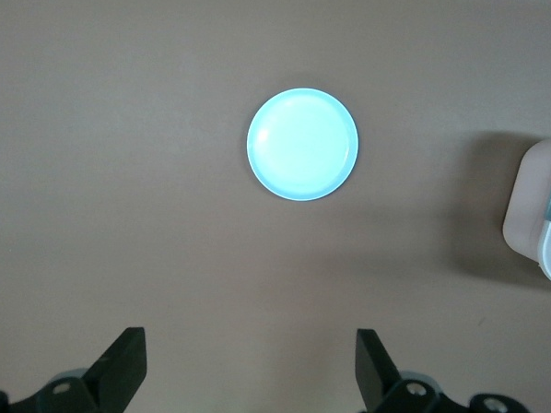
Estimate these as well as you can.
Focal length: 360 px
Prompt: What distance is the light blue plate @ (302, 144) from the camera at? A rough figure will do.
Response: Around 61 centimetres

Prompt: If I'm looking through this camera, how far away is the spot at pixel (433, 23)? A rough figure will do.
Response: Around 59 centimetres

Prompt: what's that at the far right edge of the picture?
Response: It's a white container with rounded corners and a blue part, partly cut off by the edge.

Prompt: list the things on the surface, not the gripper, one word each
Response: plate, container

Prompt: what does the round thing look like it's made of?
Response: It looks like it's made of plastic.

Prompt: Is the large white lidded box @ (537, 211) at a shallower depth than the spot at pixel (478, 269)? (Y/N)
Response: Y

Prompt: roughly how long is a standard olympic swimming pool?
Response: 50 metres

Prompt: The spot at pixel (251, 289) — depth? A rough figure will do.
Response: Around 65 centimetres

